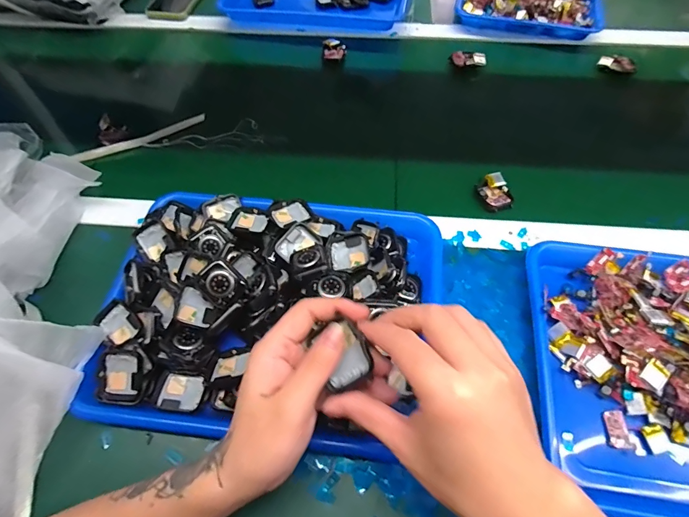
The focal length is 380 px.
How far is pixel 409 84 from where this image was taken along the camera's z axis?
0.631 m

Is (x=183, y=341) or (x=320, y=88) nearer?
(x=183, y=341)

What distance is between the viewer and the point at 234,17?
66.0cm

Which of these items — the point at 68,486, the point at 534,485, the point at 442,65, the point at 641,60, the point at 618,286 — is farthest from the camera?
the point at 641,60

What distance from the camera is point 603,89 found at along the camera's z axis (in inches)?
24.50

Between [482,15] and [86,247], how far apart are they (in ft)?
2.349

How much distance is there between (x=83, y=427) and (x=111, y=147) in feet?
1.223

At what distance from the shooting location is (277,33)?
2.251 feet

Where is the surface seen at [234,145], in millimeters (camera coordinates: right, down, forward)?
(-159, -162, 539)

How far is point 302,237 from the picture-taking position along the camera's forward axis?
39.1 centimetres

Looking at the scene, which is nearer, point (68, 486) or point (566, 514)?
point (566, 514)

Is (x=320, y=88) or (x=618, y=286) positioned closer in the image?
(x=618, y=286)

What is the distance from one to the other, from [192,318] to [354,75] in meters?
0.487

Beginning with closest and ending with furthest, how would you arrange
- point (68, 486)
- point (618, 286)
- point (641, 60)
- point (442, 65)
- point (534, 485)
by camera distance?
point (534, 485) < point (68, 486) < point (618, 286) < point (442, 65) < point (641, 60)

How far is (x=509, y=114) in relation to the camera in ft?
2.163

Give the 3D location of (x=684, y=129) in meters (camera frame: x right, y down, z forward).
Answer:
(0.890, -0.337, 0.981)

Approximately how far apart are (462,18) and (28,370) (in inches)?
30.78

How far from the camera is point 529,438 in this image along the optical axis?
8.17 inches

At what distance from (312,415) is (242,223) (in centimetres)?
24.6

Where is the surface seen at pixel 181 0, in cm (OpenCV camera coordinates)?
(-35.4, -56.0, 81.5)

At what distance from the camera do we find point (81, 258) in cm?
44.1

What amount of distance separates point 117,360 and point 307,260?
191 millimetres

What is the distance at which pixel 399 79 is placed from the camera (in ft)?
2.067
